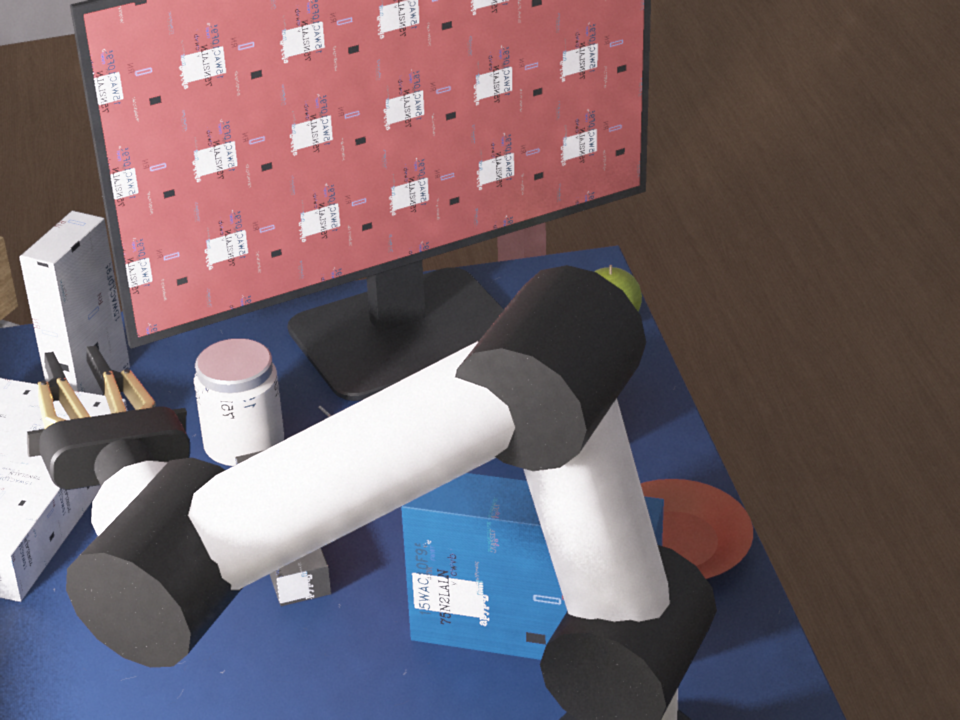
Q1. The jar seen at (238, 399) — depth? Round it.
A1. 1.8 m

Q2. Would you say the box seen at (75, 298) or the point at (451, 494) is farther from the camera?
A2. the box seen at (75, 298)

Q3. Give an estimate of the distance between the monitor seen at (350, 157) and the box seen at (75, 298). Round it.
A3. 0.3 m

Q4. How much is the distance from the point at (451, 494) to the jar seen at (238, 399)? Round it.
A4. 0.3 m

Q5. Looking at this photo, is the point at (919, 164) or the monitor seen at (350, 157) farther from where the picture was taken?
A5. the point at (919, 164)

